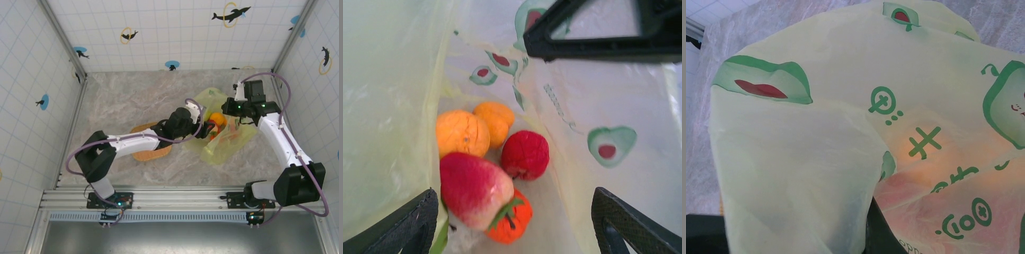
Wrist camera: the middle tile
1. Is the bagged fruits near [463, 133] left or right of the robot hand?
left
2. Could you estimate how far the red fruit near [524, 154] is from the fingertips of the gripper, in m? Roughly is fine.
0.16
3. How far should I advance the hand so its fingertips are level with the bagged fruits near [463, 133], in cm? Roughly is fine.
12
